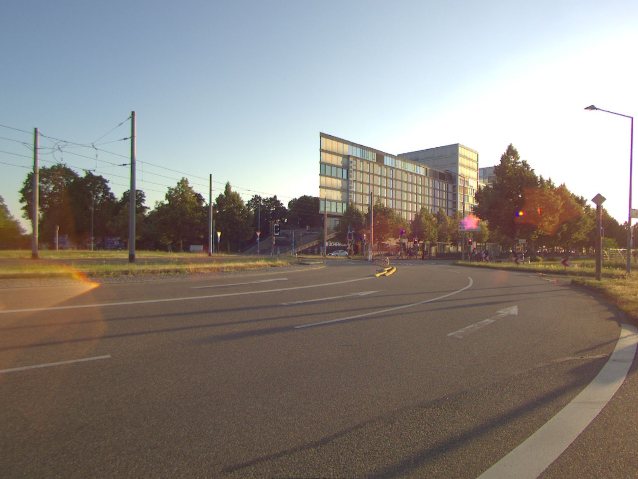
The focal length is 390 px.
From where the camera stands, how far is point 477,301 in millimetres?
10944

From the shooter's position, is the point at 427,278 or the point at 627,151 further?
the point at 627,151

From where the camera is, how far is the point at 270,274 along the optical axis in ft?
56.7

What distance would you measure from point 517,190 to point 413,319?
1898 inches

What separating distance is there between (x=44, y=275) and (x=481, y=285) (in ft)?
51.9

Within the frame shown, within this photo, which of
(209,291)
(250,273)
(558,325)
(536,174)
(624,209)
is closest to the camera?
(558,325)

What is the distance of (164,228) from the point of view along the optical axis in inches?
2754

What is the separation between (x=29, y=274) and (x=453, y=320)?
13.2m

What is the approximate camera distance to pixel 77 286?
11.5m

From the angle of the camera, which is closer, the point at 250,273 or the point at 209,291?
the point at 209,291

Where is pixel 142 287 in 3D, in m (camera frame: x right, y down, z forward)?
(-5.27, 1.37, 11.68)

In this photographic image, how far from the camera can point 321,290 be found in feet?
39.8

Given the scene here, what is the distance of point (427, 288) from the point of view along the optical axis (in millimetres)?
13543

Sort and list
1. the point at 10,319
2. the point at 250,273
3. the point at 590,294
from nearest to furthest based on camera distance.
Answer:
the point at 10,319 < the point at 590,294 < the point at 250,273

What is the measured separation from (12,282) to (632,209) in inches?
1257

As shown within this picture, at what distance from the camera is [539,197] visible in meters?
49.9

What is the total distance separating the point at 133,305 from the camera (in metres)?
8.68

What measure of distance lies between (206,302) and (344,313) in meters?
3.40

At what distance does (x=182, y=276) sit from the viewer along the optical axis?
14.6 metres

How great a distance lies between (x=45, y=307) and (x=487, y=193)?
50636mm

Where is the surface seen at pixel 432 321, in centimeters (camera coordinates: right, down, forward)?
(228, 159, 794)

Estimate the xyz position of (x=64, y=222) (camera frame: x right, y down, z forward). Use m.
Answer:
(-50.30, -3.21, 77.06)

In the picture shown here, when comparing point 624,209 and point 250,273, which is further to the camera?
point 624,209
